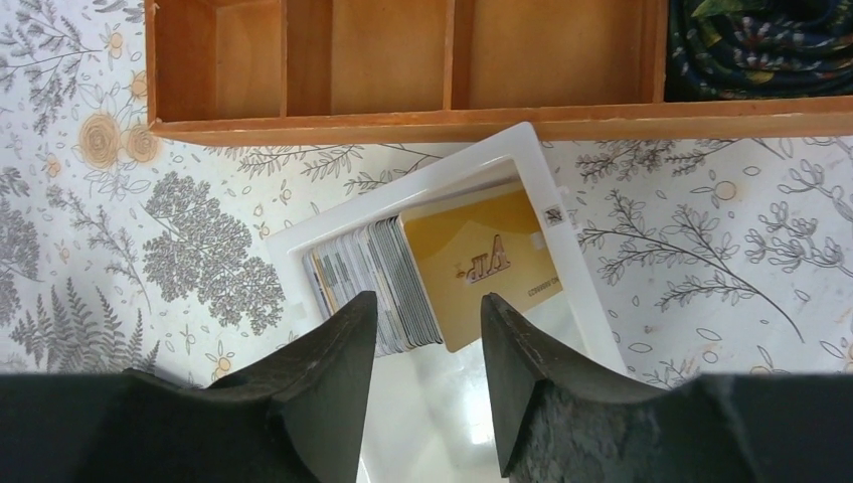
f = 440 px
Which side edge, left or right, could the floral table cover seen at (140, 215) reach with the shorter sideways trip?
left

To tow the floral table cover seen at (140, 215) further from the centre of the photo, which side of it should the rope be tied to, right or left?
left

